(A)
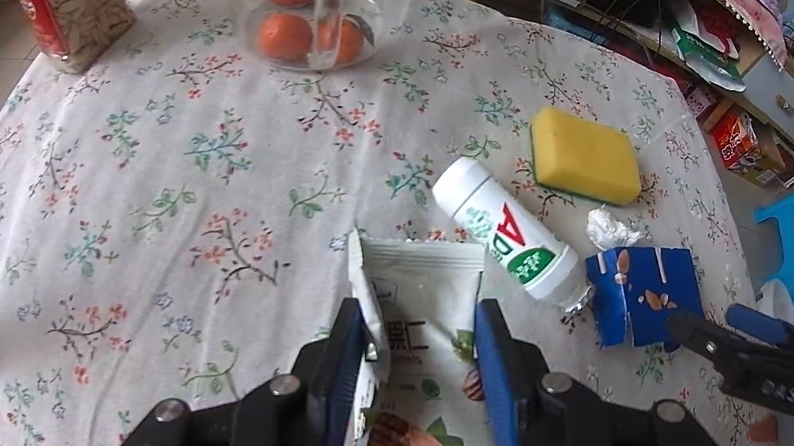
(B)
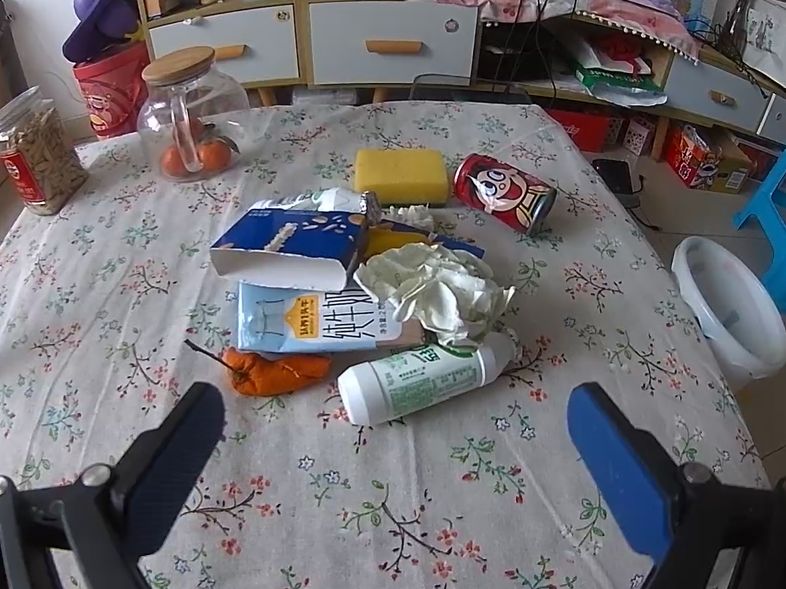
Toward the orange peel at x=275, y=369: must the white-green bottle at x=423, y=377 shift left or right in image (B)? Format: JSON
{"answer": "left"}
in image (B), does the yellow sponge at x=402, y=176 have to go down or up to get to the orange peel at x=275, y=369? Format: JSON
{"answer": "down"}
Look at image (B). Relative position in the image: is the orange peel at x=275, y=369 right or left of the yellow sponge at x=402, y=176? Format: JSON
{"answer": "left"}
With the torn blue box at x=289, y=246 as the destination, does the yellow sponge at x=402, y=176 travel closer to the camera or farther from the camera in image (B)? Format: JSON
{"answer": "closer"}
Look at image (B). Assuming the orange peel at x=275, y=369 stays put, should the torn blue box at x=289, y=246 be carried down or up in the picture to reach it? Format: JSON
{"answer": "down"}
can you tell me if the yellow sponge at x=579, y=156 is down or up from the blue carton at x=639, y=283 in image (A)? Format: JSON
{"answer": "up"}
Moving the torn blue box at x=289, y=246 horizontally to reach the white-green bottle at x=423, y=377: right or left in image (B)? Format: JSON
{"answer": "right"}
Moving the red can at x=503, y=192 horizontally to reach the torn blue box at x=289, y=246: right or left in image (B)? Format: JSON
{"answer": "left"}
